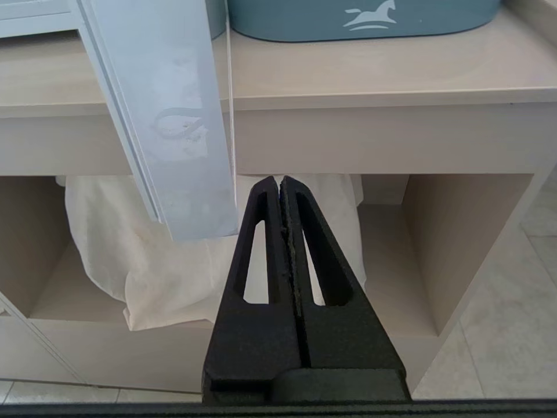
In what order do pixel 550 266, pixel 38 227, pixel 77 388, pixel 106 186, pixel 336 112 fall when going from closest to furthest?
pixel 336 112 → pixel 106 186 → pixel 38 227 → pixel 77 388 → pixel 550 266

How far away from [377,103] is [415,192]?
1.724 feet

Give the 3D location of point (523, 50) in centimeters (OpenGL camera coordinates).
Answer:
(24.7, 16.0, -40.0)

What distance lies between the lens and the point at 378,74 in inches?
14.88

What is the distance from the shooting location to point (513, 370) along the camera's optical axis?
42.77 inches

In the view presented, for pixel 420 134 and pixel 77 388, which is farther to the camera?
pixel 77 388

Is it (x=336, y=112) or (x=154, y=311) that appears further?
(x=154, y=311)

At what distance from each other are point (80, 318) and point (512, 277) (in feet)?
4.187

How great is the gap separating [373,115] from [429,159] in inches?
3.57

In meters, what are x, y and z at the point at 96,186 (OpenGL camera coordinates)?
(-0.302, 0.037, -0.599)

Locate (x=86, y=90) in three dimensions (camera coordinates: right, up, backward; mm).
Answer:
(-204, 126, -381)

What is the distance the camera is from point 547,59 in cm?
38.4

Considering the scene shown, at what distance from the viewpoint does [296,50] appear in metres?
0.426

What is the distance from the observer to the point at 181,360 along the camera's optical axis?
847 mm

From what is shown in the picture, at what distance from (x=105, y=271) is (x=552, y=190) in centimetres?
159.5

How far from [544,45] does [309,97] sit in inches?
10.07

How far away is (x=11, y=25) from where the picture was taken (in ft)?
1.500

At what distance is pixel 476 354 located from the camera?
111.1 centimetres

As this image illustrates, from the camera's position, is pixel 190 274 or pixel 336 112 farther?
pixel 190 274

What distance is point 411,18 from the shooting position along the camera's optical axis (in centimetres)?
42.1

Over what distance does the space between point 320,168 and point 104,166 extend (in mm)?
252

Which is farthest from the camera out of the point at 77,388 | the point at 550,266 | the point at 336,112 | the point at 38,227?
the point at 550,266

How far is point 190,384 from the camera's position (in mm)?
956
